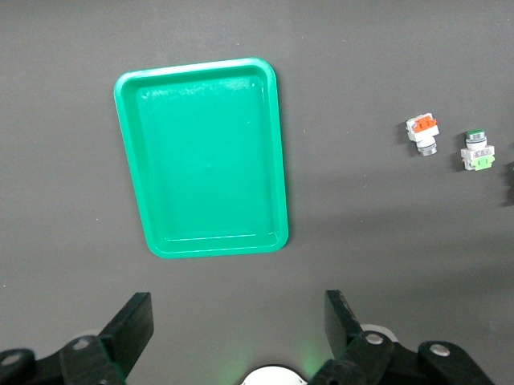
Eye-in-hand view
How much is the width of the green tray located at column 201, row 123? Looks like 26.5 centimeters.
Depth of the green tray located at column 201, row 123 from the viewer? 53.7 centimeters from the camera.
